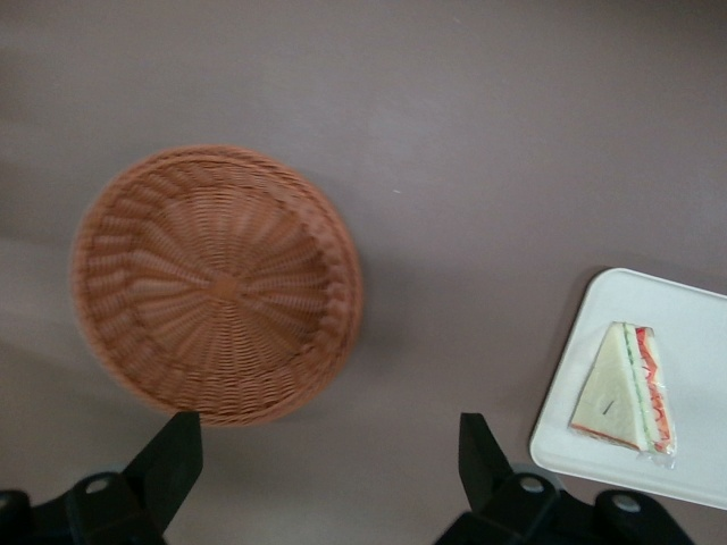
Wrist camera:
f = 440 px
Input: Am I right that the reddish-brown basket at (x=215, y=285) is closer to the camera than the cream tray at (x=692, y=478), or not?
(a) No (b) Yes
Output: b
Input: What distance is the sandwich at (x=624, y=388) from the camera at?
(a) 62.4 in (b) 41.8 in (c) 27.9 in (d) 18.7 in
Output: d
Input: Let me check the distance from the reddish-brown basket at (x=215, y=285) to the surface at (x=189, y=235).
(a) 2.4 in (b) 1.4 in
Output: a
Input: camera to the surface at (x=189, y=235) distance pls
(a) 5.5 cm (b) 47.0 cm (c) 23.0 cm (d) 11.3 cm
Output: b
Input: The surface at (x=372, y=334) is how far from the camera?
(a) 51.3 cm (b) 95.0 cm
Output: a
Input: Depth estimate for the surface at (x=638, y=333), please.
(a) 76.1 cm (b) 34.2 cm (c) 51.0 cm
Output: c
